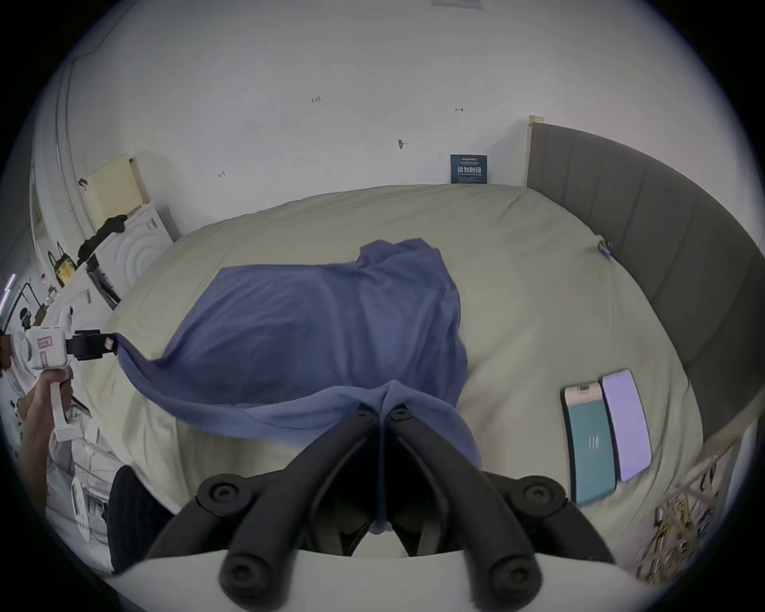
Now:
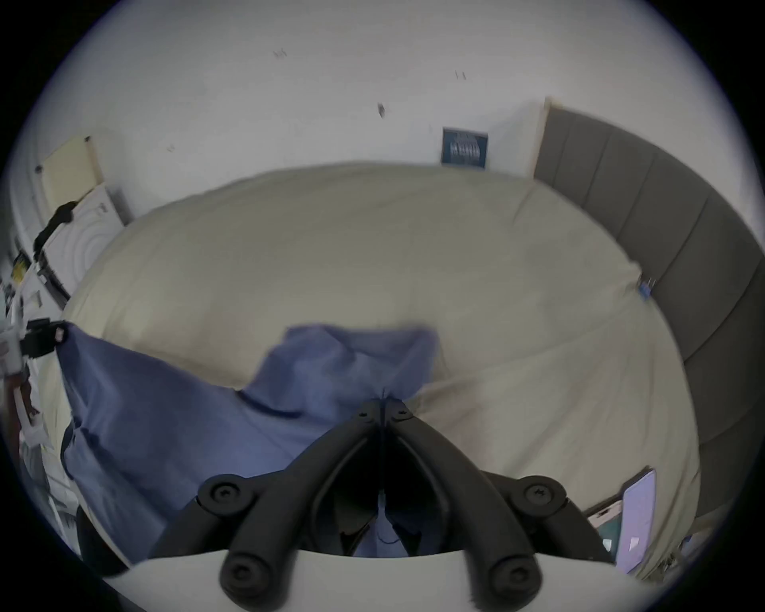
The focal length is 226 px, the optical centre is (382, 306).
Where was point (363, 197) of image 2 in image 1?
[394, 212]
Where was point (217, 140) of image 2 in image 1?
[265, 168]
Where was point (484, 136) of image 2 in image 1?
[484, 157]
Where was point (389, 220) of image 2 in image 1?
[414, 226]
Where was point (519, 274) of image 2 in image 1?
[498, 250]
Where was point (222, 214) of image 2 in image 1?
[286, 227]
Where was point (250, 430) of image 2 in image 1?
[345, 329]
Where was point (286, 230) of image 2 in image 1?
[346, 235]
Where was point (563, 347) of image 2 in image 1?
[527, 286]
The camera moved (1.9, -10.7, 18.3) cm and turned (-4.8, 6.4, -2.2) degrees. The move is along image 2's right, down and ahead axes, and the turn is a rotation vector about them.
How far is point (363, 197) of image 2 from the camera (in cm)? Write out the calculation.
Same point in image 1: (394, 212)
Lens distortion: too large to triangulate
Depth by eye ~ 44.3 cm
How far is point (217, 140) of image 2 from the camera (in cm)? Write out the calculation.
Same point in image 1: (265, 168)
Lens distortion: too large to triangulate
Depth by eye ~ 59.0 cm
